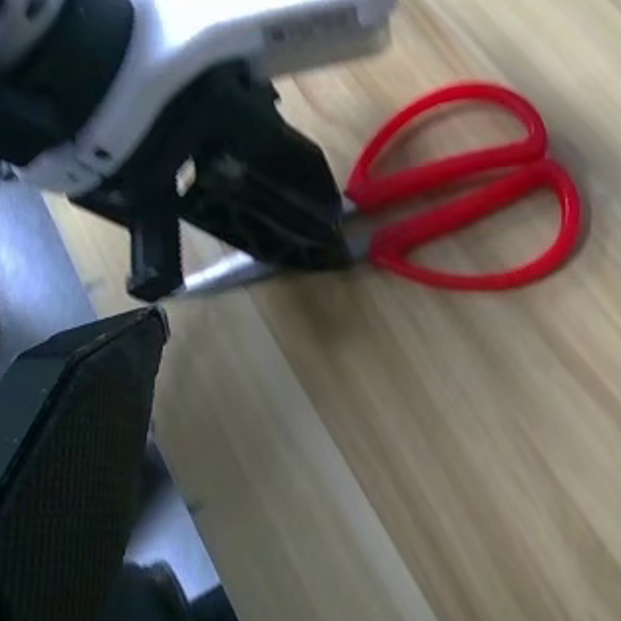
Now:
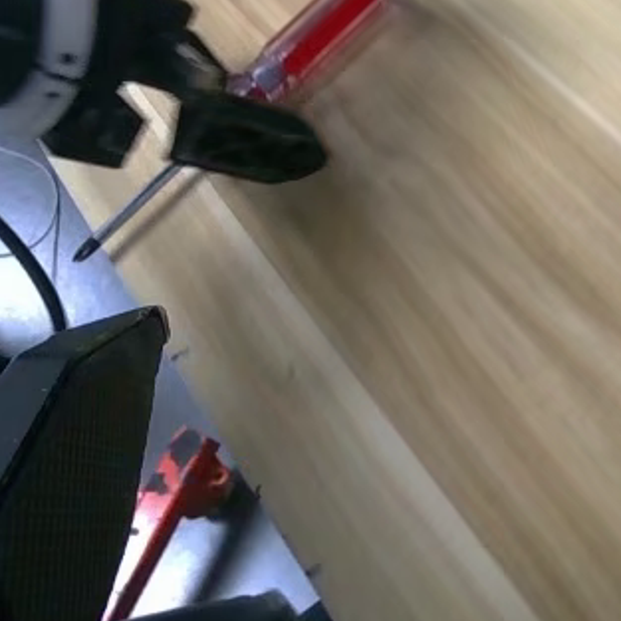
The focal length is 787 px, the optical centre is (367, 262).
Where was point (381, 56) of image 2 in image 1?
hidden
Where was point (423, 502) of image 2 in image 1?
[313, 458]
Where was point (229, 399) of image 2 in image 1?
hidden
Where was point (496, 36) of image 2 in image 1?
[448, 27]
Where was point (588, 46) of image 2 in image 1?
[533, 47]
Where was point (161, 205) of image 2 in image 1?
hidden
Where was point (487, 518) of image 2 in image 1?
[373, 479]
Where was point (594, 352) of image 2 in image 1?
[498, 332]
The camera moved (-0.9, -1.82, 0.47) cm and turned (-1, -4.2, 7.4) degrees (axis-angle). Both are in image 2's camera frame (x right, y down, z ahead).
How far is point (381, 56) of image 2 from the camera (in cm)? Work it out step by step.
Match in image 1: hidden, so can't triangulate
Estimated depth ≈ 34.4 cm
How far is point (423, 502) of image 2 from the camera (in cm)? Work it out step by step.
Match in image 1: (313, 458)
Lens distortion: small
Without the rotation = (313, 458) rotated by (1, 4.2, -7.4) degrees = (395, 445)
Parallax in y = 445 - 502 = -57 px
Pixels from centre = 445 - 262 = 183 px
Depth = (focal length * move down - pixels from centre * move ahead) / parallax = (787 * (-1.82) - 183 * 0.47) / (-57) = (-1432.34 - 86.01) / (-57) = -1518.35 / (-57) = 26.6 cm
